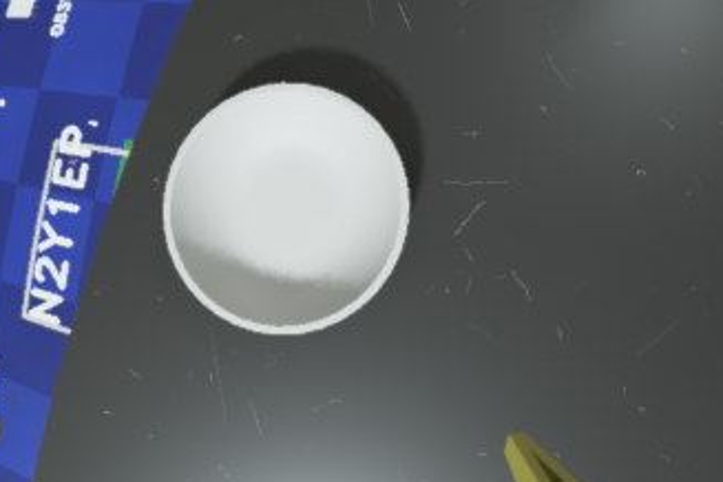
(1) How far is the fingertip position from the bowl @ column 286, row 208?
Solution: About 0.16 m straight-line.
